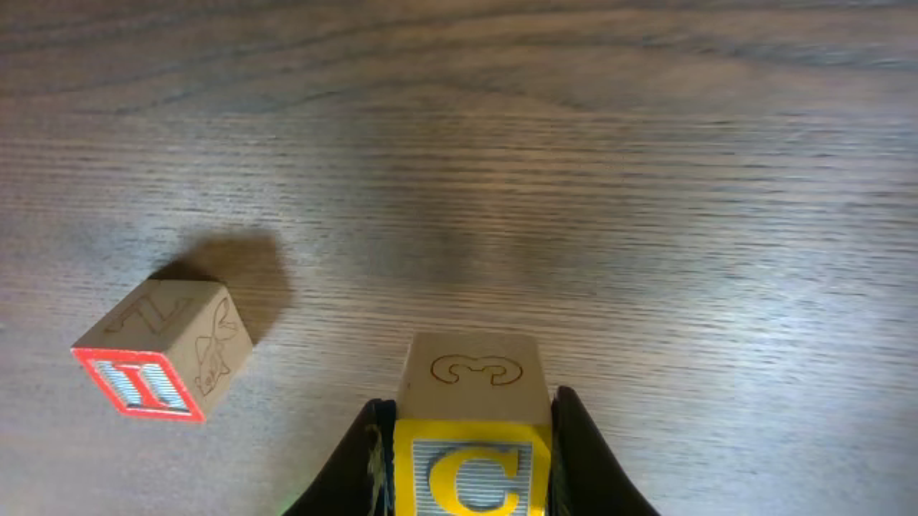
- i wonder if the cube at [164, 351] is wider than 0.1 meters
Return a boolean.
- False
